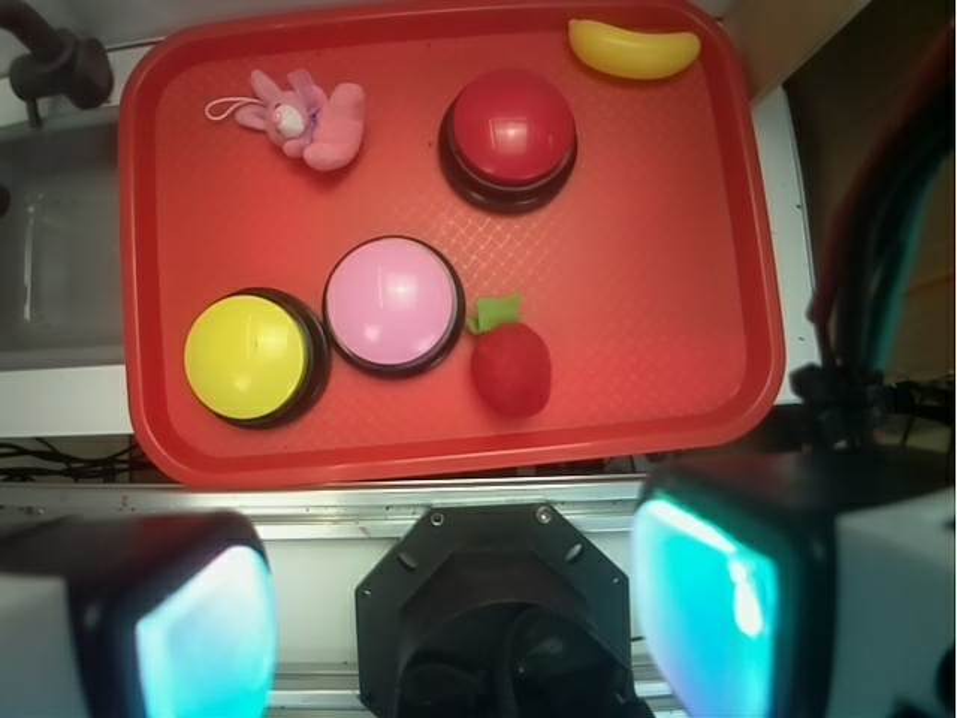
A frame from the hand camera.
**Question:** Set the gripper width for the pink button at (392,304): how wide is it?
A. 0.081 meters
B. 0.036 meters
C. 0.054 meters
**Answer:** A. 0.081 meters

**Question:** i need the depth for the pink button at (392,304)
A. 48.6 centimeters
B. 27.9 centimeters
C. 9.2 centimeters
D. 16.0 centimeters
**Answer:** B. 27.9 centimeters

